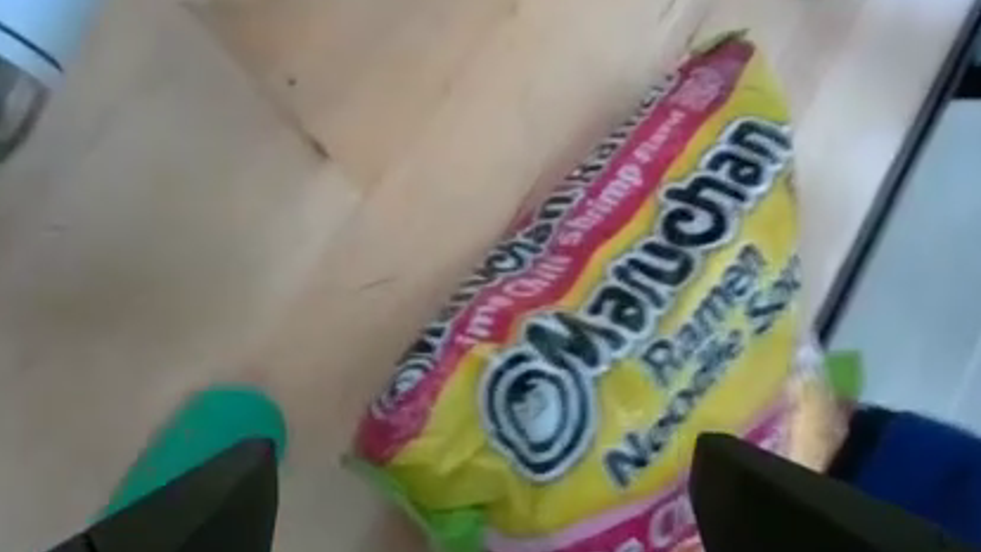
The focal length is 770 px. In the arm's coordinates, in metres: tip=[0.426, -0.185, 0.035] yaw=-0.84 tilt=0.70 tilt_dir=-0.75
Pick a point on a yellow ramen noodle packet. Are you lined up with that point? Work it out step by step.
Yellow ramen noodle packet: pixel (610, 347)
Where the gripper would land if lowered straight down: (395, 419)
Error right in the image ≈ 0.034 m
Error up in the image ≈ 0.009 m
Image right, in the arm's axes = (cos(yaw), sin(yaw)) = (cos(-0.84), sin(-0.84)) = (0.667, -0.745)
Image up, in the arm's axes = (-sin(yaw), cos(yaw)) = (0.745, 0.667)
Move = error right · image right + error up · image up = 0.034 · (0.667, -0.745) + 0.009 · (0.745, 0.667) = (0.029, -0.019) m
Goal = tip + move = (0.426, -0.185) + (0.029, -0.019) = (0.455, -0.204) m
Length of the move = √(0.029² + (-0.019)²) = 0.035 m
Lined up (within 0.02 m)? 0.035 ≥ 0.02, so no
